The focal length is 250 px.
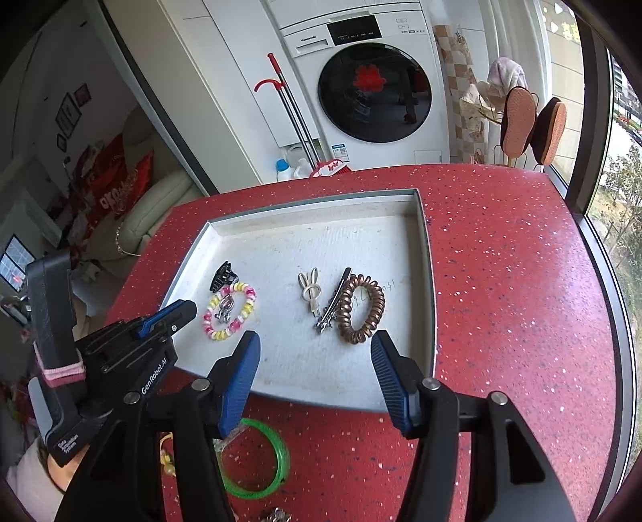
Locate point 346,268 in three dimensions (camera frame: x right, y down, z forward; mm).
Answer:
(30, -5, 223)

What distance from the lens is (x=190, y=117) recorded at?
0.79m

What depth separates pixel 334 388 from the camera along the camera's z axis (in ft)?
0.58

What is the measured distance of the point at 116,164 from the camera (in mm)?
1488

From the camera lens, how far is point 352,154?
1.11 meters

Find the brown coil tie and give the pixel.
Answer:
[361,309]

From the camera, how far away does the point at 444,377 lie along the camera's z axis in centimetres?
15.5

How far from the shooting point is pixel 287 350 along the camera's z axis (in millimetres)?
211

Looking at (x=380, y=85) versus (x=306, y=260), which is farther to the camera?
(x=380, y=85)

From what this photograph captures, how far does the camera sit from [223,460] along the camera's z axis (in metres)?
0.17

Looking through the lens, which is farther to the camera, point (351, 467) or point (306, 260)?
point (306, 260)

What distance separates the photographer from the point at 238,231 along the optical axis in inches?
13.32

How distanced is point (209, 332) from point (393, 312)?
187mm

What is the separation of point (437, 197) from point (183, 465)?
0.32 m

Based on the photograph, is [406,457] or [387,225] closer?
[406,457]

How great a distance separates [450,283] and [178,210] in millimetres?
567

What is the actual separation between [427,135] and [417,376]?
3.911 feet

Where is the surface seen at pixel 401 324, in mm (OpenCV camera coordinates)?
(71, 41, 190)
